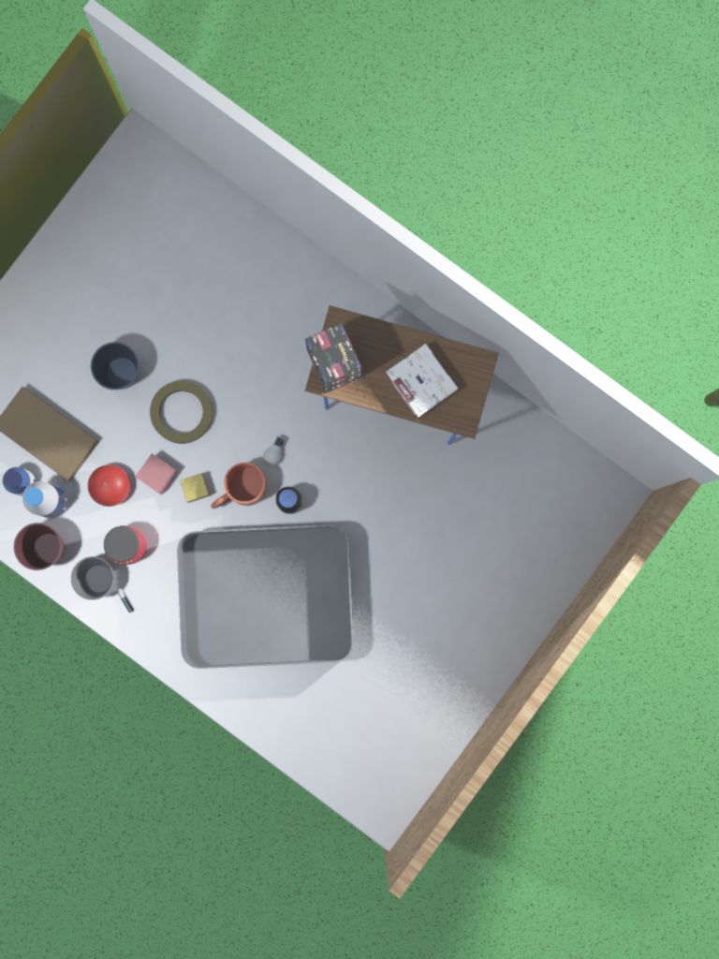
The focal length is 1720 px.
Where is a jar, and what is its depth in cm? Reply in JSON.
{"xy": [124, 545], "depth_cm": 290.6}
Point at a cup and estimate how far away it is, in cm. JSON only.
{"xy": [92, 578], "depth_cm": 299.9}
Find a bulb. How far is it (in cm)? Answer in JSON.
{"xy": [273, 452], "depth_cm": 298.9}
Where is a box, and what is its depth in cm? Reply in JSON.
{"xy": [46, 434], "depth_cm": 298.3}
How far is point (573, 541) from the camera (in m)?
3.011
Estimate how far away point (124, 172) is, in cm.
305.2
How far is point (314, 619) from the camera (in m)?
2.997
